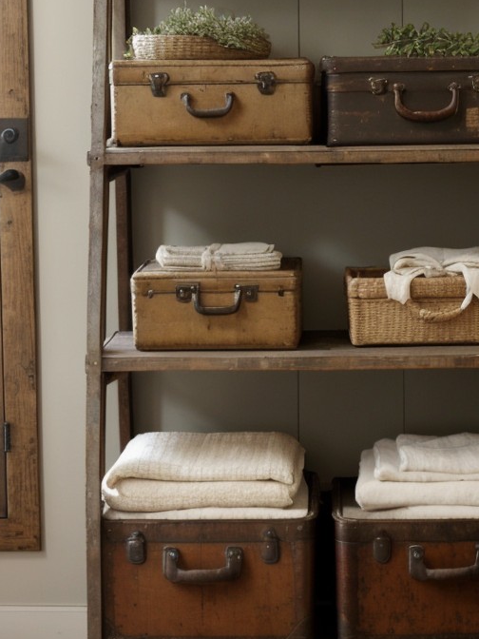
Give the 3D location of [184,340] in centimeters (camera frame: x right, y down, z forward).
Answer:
(-12, 5, 241)

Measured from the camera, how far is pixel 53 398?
2786 mm

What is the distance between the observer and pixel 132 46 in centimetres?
241

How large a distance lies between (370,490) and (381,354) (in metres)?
0.30

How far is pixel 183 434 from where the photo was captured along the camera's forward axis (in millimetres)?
2635

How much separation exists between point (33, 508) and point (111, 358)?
616mm

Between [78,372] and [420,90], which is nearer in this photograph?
[420,90]

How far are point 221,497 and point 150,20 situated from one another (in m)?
1.13

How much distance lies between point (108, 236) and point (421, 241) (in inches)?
29.7

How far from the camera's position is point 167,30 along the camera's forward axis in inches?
93.7

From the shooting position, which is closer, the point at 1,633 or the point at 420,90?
the point at 420,90

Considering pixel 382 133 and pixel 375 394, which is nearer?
pixel 382 133

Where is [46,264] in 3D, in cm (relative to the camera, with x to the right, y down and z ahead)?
(-47, -13, 275)

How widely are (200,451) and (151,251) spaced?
20.7 inches

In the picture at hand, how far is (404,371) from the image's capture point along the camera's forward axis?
108 inches

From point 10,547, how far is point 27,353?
0.49 metres

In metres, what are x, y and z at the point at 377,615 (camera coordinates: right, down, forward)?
(0.30, 0.63, 2.42)

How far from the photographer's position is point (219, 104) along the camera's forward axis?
2.34 metres

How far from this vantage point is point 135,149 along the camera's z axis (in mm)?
2351

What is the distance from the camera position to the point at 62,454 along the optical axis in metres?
2.81

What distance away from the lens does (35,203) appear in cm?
273
